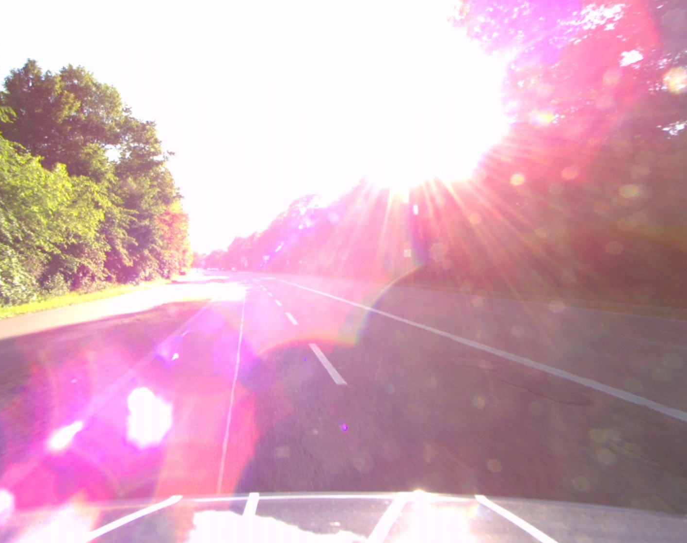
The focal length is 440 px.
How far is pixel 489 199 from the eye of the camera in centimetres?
2481

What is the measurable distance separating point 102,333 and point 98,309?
687 cm

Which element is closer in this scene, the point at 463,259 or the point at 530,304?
the point at 530,304

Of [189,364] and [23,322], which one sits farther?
[23,322]

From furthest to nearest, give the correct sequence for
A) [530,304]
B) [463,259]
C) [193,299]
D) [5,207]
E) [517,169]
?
[463,259] → [517,169] → [193,299] → [530,304] → [5,207]

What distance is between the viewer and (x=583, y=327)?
1196 cm

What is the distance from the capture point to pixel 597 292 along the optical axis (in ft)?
74.9

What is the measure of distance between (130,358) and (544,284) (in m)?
23.6

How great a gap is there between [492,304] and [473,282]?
15261mm

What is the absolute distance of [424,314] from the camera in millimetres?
14647

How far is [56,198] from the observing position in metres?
15.4

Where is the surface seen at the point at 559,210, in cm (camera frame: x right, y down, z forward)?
(930, -273, 2238)

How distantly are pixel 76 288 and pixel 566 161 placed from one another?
2498cm

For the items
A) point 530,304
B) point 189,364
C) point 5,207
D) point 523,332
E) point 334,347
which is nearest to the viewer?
point 189,364

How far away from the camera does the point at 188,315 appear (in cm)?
1486

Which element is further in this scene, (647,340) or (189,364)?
(647,340)

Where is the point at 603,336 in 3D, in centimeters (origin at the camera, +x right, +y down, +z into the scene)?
(524, 136, 1061)

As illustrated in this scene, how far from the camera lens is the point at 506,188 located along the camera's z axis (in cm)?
2272

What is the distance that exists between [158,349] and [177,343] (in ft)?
2.46

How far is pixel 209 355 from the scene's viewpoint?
8.14m

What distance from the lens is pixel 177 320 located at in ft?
43.6

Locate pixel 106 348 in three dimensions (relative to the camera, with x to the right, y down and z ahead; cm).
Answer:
(-499, 161, 842)

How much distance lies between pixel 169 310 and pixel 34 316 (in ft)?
15.1
